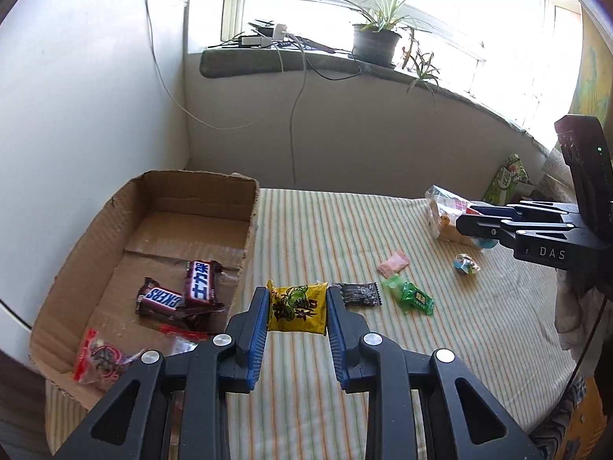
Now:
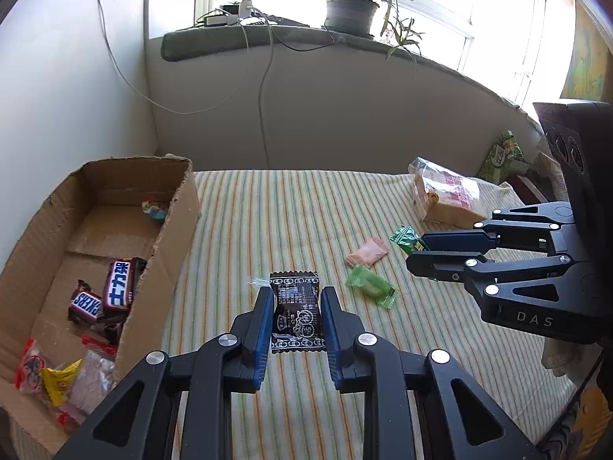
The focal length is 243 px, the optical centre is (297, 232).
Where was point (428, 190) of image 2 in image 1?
[441, 214]
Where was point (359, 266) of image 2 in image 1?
[389, 273]
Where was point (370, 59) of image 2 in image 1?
[392, 89]
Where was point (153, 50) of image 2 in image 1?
[192, 65]
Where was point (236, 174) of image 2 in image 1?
[283, 192]
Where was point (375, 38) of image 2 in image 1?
[397, 68]
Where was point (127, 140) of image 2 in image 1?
[166, 150]
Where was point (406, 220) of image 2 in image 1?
[423, 237]
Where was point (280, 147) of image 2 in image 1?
[307, 167]
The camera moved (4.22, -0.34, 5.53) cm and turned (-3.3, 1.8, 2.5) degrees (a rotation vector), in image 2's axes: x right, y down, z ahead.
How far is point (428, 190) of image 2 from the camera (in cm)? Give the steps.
Match in image 1: (441, 214)
Lens distortion: too large to triangulate
Depth ~ 25.4 cm
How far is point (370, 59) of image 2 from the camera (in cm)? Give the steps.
Match in image 1: (392, 89)
Lens distortion: too large to triangulate
Depth ~ 47.2 cm
